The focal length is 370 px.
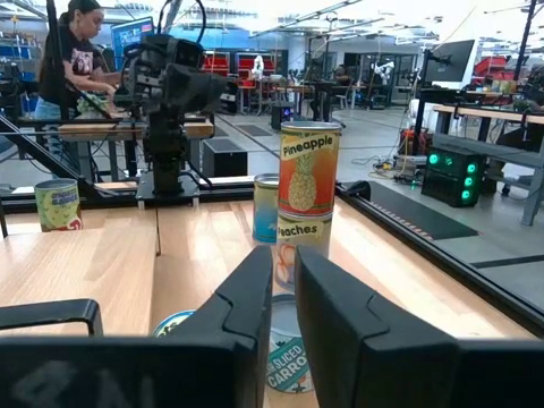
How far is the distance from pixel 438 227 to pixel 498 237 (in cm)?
38.0

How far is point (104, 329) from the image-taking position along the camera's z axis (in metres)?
0.305

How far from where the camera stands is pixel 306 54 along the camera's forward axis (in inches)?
190.30

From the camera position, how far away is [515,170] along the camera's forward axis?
11.253 feet

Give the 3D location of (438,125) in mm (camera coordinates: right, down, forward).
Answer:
(1506, -718, 3407)

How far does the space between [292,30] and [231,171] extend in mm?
3454

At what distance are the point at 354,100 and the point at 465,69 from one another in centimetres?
226.5

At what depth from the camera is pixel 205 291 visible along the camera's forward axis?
448 millimetres

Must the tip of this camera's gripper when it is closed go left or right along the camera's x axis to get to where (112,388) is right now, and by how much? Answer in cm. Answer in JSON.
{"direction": "left", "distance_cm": 1.9}

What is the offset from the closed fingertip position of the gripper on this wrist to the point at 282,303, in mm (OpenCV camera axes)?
(5, 74, 232)

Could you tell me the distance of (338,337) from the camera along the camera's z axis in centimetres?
6.9

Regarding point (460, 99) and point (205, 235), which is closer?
point (205, 235)

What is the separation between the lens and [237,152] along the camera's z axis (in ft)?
6.322

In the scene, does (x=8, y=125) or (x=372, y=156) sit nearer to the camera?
(x=8, y=125)

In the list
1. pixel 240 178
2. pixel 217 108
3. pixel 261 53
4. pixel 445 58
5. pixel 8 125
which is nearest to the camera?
pixel 217 108

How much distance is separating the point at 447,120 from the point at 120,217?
10.925ft

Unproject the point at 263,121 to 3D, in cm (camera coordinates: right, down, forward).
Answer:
(-12.6, -113.0, 502.9)

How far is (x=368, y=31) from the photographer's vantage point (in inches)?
183.46

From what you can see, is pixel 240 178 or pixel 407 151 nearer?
pixel 240 178

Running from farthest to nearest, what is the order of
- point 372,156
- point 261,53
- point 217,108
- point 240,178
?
point 261,53
point 372,156
point 240,178
point 217,108

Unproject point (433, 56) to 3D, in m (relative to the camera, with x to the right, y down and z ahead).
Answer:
(1.318, -1.213, 3.057)

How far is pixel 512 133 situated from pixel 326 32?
8.490 feet

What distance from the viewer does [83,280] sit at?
0.375 metres

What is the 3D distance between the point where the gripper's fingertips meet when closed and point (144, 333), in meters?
0.239

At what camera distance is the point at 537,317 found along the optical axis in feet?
1.315

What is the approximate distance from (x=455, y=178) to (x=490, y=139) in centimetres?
55.4

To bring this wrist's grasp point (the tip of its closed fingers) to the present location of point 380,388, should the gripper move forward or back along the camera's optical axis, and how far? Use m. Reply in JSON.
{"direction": "back", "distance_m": 0.056}
